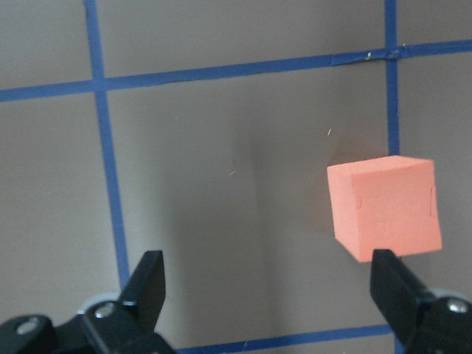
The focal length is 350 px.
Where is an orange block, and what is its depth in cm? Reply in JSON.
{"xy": [384, 206], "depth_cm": 23.9}
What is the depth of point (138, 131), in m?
0.29
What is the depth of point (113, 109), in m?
0.29
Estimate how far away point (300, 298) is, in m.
0.31
